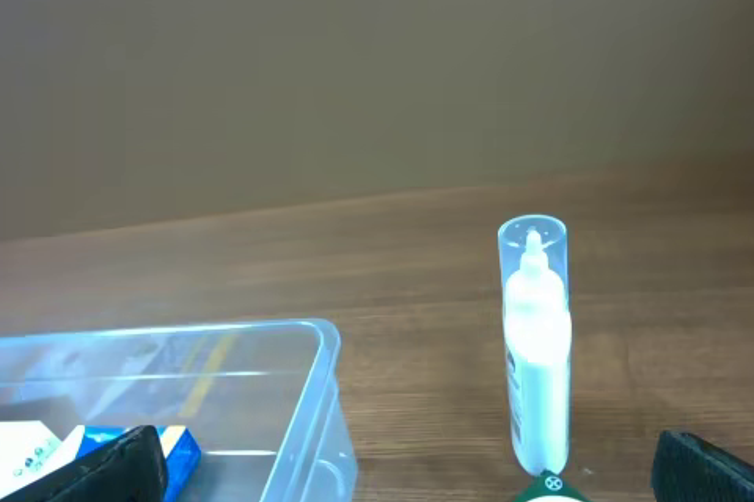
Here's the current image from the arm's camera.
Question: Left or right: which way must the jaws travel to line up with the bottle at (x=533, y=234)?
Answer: right

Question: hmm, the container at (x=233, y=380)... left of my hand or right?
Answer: left

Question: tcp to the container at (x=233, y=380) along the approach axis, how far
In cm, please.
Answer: 17.0 centimeters

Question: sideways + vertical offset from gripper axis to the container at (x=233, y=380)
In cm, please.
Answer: left: 11.2 centimeters, down: 11.3 centimeters

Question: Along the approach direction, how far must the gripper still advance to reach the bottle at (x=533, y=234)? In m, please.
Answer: 0.125 meters

